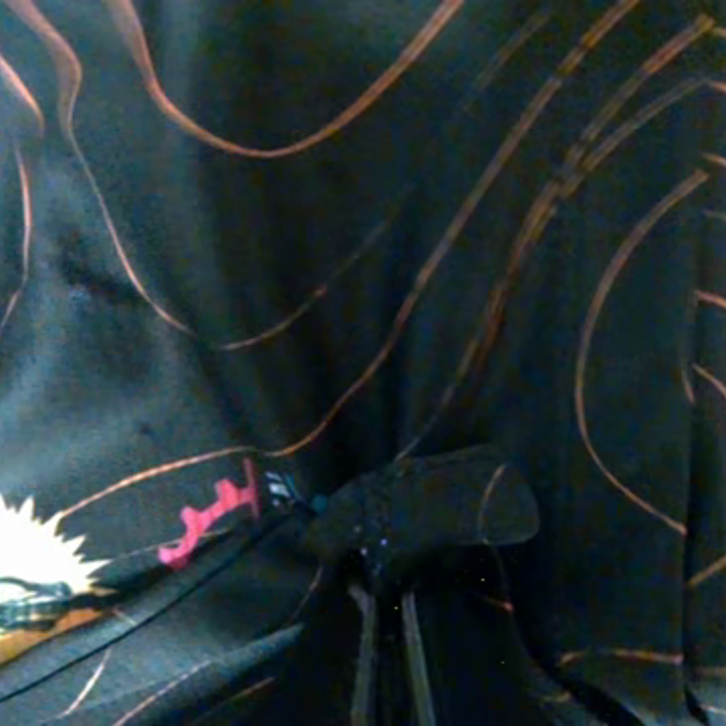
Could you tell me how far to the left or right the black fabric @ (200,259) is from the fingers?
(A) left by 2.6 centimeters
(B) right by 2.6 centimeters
A
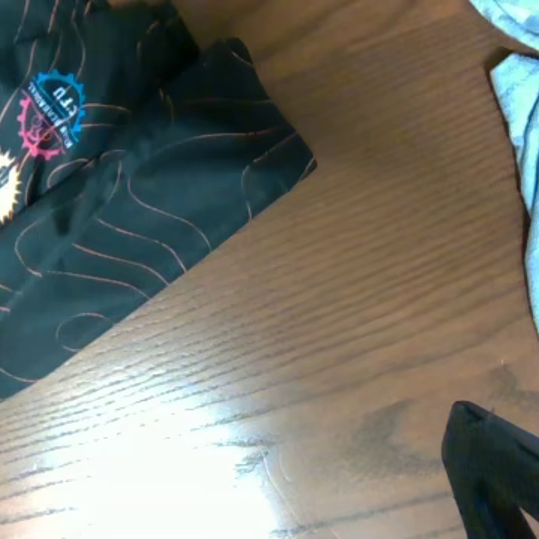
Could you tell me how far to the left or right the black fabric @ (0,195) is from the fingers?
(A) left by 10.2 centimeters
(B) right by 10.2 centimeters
A
